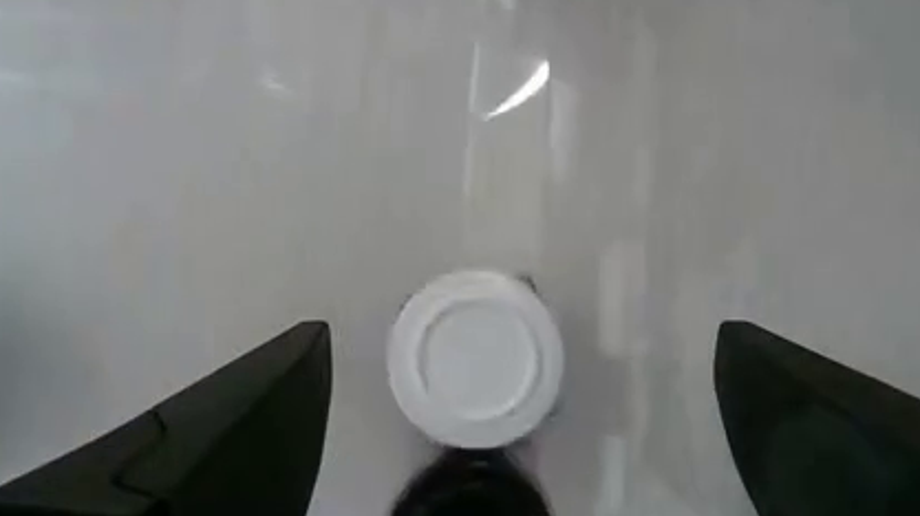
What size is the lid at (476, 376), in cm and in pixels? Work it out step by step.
Actual span: about 4.4 cm
Opposite edges: (476, 272), (476, 446)
Apparent span = 446 - 272 = 174 px
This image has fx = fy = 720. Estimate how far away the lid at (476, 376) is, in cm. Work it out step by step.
Distance from the camera = focal length * actual span / apparent span = 720 * 4.4 / 174 = 18.2 cm
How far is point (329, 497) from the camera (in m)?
0.28
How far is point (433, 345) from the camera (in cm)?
18.3
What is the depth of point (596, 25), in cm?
30.3
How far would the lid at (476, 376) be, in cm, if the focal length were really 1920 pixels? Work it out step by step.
Distance from the camera = focal length * actual span / apparent span = 1920 * 4.4 / 174 = 48.6 cm
